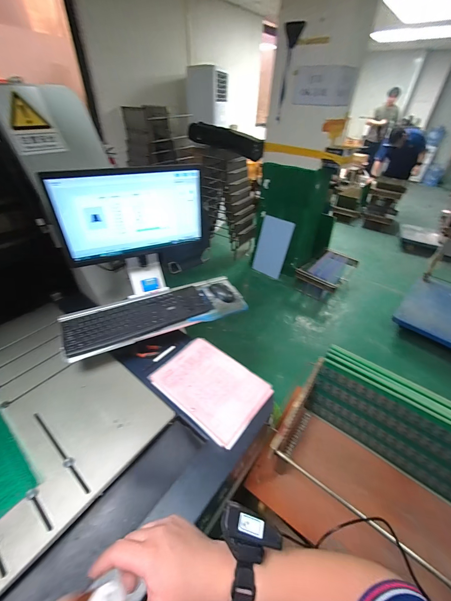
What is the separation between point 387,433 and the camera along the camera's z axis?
2.802 ft

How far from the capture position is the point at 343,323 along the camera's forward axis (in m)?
2.285

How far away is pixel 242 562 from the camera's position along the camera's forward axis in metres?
0.280

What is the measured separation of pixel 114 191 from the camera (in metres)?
0.724

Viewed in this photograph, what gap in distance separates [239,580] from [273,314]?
2079mm

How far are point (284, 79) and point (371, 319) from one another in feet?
6.843

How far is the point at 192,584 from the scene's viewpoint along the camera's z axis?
262 mm

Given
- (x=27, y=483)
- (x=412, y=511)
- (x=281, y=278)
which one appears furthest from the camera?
(x=281, y=278)

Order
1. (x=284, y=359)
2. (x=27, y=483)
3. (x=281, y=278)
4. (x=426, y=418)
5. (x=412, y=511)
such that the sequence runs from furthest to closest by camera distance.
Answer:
(x=281, y=278)
(x=284, y=359)
(x=412, y=511)
(x=426, y=418)
(x=27, y=483)

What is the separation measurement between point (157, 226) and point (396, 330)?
220.4 centimetres

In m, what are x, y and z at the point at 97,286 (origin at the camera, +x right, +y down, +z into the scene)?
(-0.503, -0.055, 0.992)

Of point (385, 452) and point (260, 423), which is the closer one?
point (260, 423)

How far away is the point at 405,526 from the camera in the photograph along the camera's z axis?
32.56 inches

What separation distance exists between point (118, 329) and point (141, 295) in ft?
0.612

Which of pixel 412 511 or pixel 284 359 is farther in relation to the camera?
pixel 284 359

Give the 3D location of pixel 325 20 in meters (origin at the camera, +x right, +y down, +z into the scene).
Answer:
(0.670, -1.881, 1.691)

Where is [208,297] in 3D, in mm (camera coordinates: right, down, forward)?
(-62, -10, 941)

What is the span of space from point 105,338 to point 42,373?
0.804 feet

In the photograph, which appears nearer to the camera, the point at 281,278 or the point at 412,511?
the point at 412,511

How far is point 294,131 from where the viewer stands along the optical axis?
2.104 meters

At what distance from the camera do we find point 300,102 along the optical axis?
77.48 inches

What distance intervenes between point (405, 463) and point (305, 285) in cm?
184.6

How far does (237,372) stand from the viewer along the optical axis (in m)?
0.797
